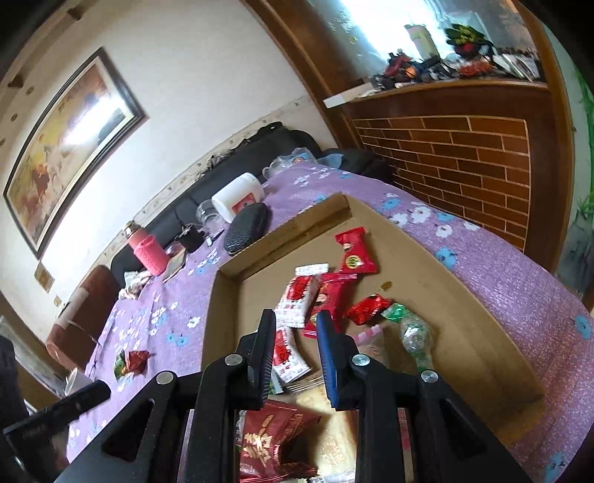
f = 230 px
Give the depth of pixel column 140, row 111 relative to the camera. 117.8 cm.
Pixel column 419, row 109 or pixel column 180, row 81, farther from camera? Pixel column 180, row 81.
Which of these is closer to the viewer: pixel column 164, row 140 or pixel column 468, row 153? Pixel column 468, row 153.
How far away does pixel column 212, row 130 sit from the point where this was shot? 144.7 cm.
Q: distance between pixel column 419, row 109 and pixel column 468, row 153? 23.4 cm.
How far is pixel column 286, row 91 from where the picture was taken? 144.9 cm.
